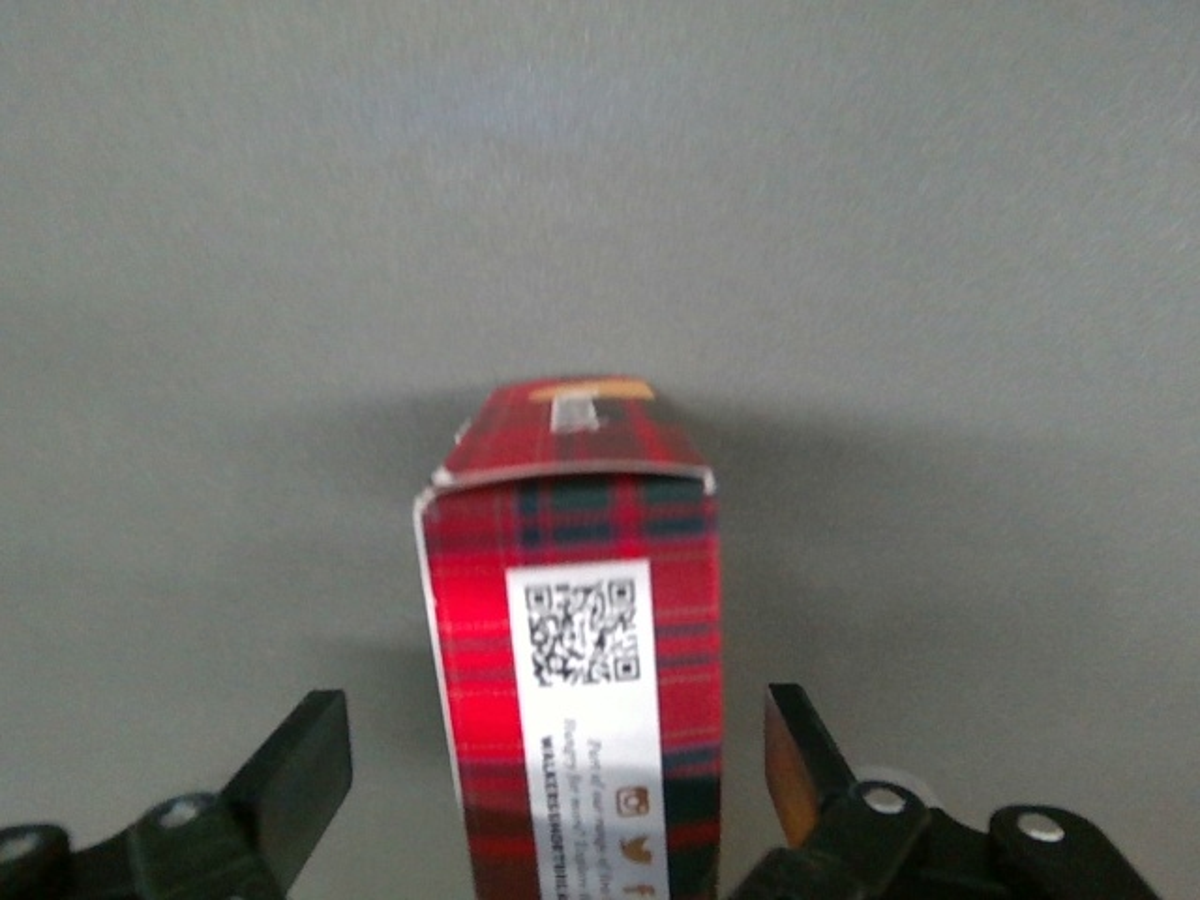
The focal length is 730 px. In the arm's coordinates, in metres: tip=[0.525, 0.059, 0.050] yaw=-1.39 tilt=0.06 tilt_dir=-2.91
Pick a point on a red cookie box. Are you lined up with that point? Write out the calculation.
Red cookie box: at (572, 638)
Spot straight below the gripper: (551, 692)
Offset right in the picture ≈ 0.006 m
Offset up in the picture ≈ 0.035 m
Picture right, in the arm's axes = (cos(yaw), sin(yaw)) = (cos(-1.39), sin(-1.39)) = (0.180, -0.984)
Picture up, in the arm's axes = (-sin(yaw), cos(yaw)) = (0.984, 0.180)
Move = offset right * picture right + offset up * picture up = 0.006 * (0.180, -0.984) + 0.035 * (0.984, 0.180) = (0.036, 0.000) m
Target = tip + move = (0.525, 0.059) + (0.036, 0.000) = (0.561, 0.059) m
Length of the move = sqrt(0.036^2 + 0.000^2) = 0.036 m
Lined up (within 0.02 m)? 0.036 >= 0.02, so no
